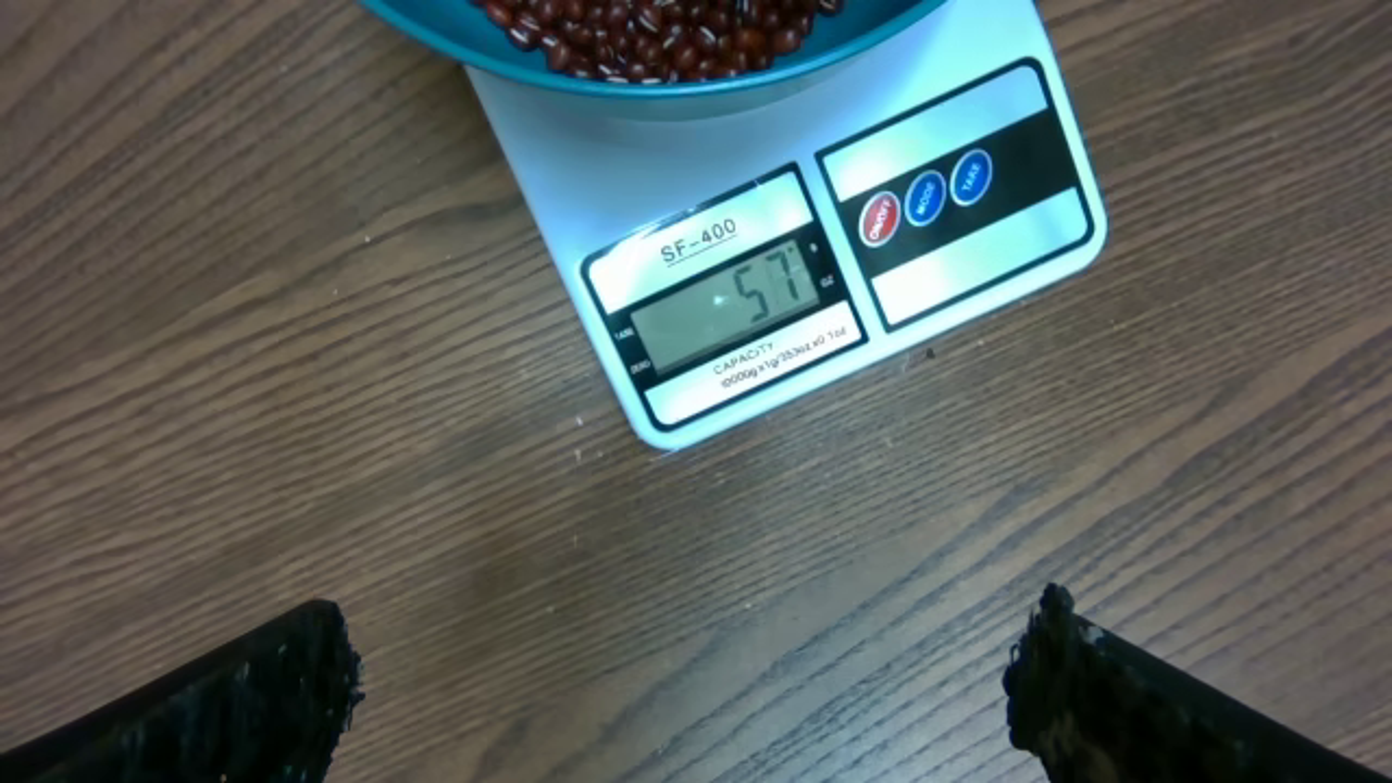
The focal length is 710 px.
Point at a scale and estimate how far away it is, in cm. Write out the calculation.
Location: (779, 238)
Edges: (558, 268), (1050, 48)
Apparent size = √((1050 − 558)² + (268 − 48)²) = 539 px
Physical size ≈ 15.2 cm
Depth = focal length × physical size ÷ apparent size = 710 × 15.2 ÷ 539 = 20.0 cm
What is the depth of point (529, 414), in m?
0.224
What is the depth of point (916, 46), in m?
0.195
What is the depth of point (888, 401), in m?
0.224
